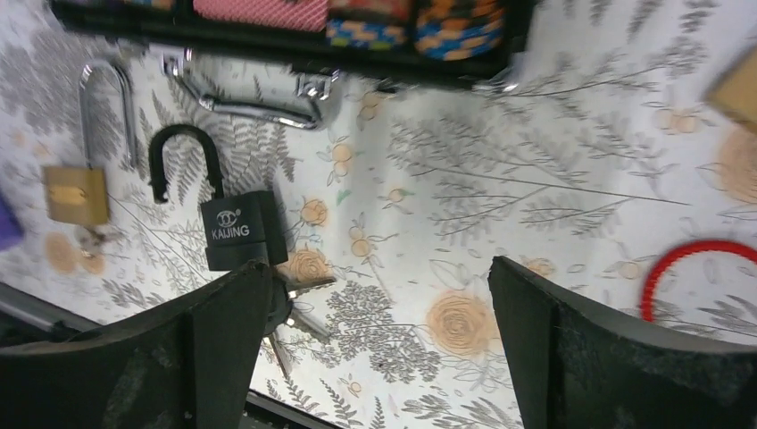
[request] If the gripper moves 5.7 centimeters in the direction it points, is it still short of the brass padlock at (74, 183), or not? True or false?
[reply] true
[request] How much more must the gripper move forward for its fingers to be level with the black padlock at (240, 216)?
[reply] about 7.4 centimeters
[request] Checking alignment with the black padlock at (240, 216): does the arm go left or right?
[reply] left
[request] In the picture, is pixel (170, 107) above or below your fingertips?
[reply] above
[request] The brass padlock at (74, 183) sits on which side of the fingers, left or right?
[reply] left
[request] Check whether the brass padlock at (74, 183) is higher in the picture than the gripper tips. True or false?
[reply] true
